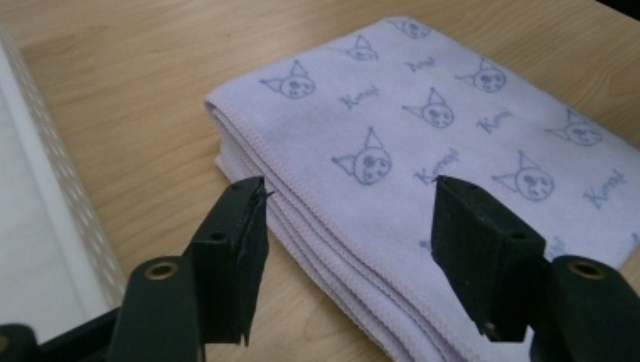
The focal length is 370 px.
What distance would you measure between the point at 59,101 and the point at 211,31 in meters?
0.119

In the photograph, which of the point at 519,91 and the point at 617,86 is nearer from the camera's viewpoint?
the point at 519,91

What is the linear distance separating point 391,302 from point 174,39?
0.813 feet

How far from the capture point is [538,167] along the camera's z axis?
0.187m

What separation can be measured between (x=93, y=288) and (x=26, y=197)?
14.5 centimetres

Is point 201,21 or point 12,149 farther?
point 201,21

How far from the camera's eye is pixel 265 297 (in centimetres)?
16.9

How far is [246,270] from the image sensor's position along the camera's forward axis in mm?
79

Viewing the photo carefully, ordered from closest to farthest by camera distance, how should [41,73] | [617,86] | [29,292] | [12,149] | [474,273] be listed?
[474,273], [29,292], [12,149], [41,73], [617,86]

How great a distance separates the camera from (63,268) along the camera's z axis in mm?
169

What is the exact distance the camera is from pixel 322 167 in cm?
18.2

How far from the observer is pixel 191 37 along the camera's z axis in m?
0.280

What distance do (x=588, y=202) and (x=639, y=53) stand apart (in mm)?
207

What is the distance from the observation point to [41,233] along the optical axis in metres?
0.178

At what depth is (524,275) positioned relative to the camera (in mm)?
72

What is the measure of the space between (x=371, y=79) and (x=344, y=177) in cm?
6.7

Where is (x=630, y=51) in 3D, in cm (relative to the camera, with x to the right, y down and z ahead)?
(25.0, -10.4, 29.7)

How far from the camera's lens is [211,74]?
256mm

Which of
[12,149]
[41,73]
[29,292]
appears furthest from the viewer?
[41,73]

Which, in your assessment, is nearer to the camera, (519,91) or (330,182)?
(330,182)

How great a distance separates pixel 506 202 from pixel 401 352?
0.282ft

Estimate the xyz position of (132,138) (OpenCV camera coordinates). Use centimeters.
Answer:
(-11.4, -2.6, 21.9)

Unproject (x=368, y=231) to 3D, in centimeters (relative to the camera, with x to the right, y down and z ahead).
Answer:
(2.2, 2.3, 16.6)
